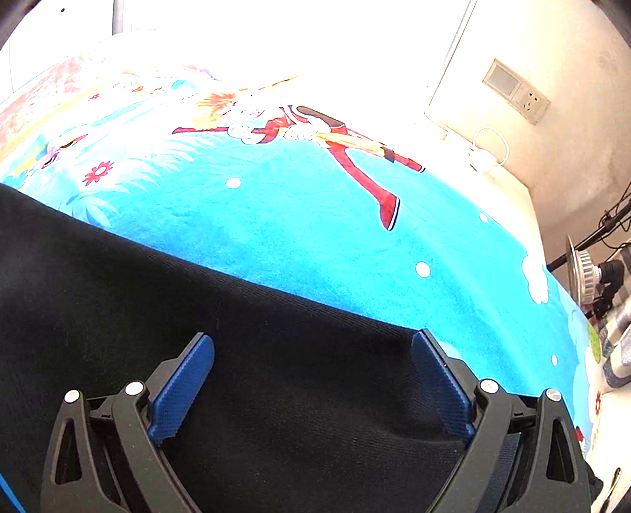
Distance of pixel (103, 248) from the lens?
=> 11.7 cm
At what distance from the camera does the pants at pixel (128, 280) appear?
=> 11.5 cm
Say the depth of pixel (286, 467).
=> 8.5 cm
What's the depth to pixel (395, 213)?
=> 21.8 cm
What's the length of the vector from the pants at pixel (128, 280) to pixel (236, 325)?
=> 6.9 cm
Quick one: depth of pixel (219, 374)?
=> 10.5 cm
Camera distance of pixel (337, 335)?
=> 12.2 cm
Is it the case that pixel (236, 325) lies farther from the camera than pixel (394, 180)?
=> no
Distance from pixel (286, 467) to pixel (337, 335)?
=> 7.0 cm
